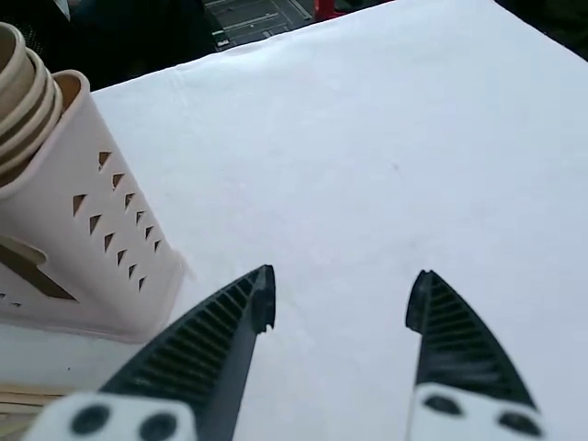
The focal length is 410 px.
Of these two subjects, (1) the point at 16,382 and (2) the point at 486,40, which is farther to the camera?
(2) the point at 486,40

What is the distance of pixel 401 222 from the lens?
32.6cm

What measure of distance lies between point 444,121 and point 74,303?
33.4 cm

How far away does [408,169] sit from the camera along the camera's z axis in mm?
357

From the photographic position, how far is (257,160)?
371 millimetres

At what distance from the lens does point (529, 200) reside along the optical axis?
333mm

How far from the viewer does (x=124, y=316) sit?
0.240m

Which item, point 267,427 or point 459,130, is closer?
point 267,427

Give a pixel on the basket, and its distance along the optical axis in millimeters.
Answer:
[101, 247], 200 millimeters

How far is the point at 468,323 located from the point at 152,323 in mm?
220

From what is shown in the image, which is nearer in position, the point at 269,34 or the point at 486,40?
the point at 486,40

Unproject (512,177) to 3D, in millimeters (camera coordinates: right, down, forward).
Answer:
(176, -36, 347)

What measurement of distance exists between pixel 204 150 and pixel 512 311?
0.926ft

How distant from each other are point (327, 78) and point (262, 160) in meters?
0.130

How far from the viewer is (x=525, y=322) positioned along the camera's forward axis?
276mm

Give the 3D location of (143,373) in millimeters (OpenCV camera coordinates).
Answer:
(-33, 32, 86)

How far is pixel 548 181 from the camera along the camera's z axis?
13.52 inches

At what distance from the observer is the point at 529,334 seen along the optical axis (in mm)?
271
